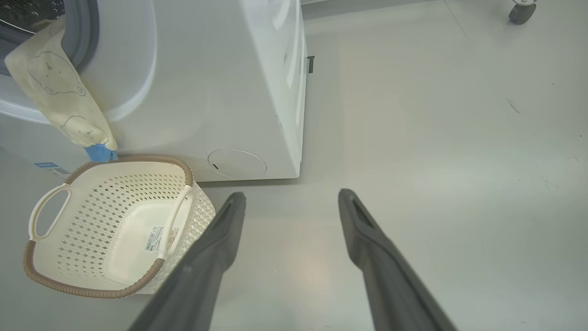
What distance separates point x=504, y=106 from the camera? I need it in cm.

~53 centimetres

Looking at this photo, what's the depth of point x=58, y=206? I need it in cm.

~44 centimetres

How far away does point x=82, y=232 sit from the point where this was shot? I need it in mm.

~456 millimetres

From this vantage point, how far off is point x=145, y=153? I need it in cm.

~44 centimetres

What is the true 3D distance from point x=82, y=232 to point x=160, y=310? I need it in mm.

~574 millimetres

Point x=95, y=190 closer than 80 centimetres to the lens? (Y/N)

Y

